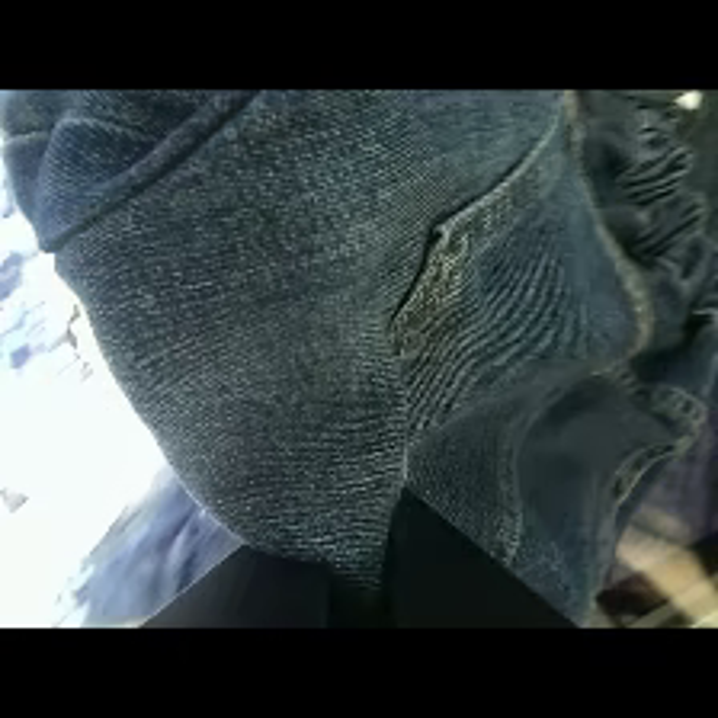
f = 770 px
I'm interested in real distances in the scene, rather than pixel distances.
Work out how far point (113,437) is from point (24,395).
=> roughly 3.9 centimetres
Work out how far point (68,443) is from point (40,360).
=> roughly 3.6 centimetres
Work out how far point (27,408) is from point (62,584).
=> roughly 7.6 centimetres
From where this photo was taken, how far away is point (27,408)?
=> Depth: 30.9 centimetres.
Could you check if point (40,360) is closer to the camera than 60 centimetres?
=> yes
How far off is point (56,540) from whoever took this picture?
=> I'd say 31.9 centimetres.
